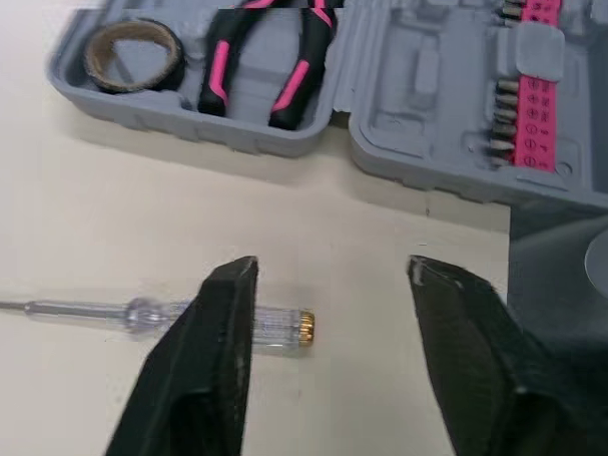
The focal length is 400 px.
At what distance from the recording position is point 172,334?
2.81 inches

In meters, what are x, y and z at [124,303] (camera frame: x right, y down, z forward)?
(-0.068, 0.029, 0.149)

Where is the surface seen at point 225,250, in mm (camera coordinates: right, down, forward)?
(-31, 9, 158)

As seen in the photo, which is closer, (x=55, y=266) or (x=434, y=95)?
(x=55, y=266)

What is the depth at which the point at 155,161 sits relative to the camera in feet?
0.56

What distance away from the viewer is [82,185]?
165 mm

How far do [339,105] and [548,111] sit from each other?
0.09 m

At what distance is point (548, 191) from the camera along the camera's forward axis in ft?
0.49

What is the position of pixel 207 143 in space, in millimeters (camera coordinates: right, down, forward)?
(-43, -37, 175)

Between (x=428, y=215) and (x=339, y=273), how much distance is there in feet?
0.15

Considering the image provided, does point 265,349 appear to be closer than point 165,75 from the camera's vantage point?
Yes

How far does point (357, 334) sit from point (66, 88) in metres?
0.15

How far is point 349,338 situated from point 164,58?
0.473ft

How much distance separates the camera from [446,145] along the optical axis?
0.567ft

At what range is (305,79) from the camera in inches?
6.51

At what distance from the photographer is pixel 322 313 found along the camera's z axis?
150 mm

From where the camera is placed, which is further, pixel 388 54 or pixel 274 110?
pixel 388 54

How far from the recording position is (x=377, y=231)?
163 millimetres

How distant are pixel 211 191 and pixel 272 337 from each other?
0.220 feet

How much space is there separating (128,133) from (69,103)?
0.03 meters

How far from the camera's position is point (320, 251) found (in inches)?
6.26
